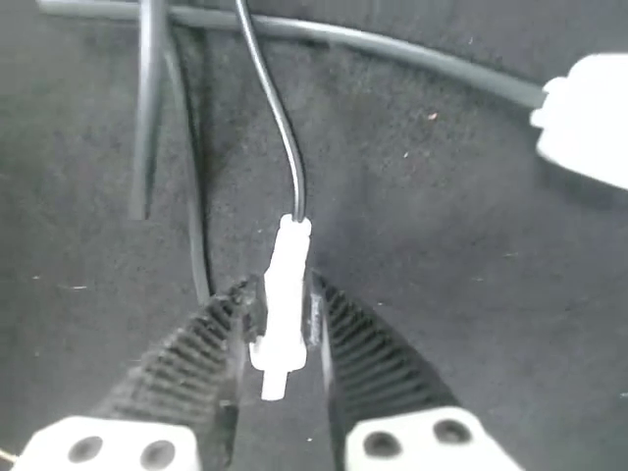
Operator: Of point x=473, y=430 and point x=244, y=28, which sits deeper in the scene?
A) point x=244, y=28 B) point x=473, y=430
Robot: A) point x=244, y=28
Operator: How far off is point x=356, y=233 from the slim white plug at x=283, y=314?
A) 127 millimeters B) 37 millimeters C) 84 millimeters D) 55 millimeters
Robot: B) 37 millimeters
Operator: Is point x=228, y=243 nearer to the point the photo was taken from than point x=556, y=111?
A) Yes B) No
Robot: B) No
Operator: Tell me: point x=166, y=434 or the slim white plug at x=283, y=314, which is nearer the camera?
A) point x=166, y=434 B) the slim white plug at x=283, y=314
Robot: A) point x=166, y=434
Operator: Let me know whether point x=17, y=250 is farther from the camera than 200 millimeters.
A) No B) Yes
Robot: A) No
